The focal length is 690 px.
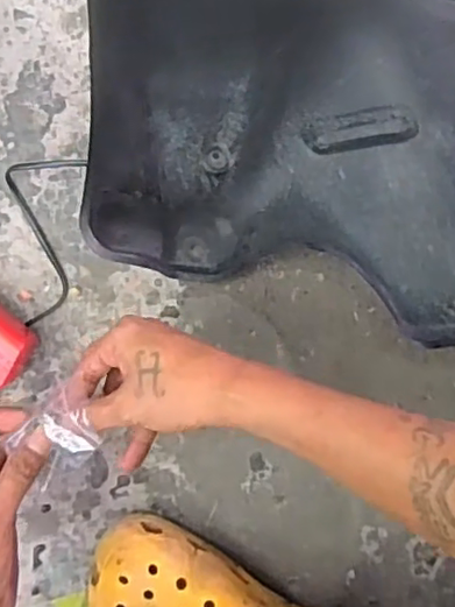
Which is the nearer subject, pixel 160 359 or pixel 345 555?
pixel 160 359

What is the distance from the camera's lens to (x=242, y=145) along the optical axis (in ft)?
1.72

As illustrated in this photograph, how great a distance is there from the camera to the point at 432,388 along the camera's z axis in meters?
0.60

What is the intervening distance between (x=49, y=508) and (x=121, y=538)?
7.5 cm

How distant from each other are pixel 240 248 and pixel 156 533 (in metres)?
0.23

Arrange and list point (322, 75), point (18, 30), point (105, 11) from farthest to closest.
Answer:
point (18, 30) → point (322, 75) → point (105, 11)

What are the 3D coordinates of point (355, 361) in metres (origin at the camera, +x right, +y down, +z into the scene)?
(0.106, 0.045, 0.597)

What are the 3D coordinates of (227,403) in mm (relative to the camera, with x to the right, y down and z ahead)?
(-1, 54, 407)

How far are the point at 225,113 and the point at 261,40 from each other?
0.07 m

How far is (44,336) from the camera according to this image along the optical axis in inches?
22.69

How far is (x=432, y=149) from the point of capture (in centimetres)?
47.5

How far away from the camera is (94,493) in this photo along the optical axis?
0.59 m

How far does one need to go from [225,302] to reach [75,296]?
4.89 inches

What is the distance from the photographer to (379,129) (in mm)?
493

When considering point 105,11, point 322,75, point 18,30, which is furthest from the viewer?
point 18,30

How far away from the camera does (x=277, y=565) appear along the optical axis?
612 millimetres

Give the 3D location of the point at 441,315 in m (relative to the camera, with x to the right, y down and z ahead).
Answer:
(0.150, 0.005, 0.498)

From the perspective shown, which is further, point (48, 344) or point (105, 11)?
point (48, 344)

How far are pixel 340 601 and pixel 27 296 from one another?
35.6 centimetres

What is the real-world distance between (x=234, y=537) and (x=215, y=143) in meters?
0.32

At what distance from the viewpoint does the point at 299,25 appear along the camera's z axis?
1.485 ft

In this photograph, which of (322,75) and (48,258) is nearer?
(322,75)

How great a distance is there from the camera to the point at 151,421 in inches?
16.81
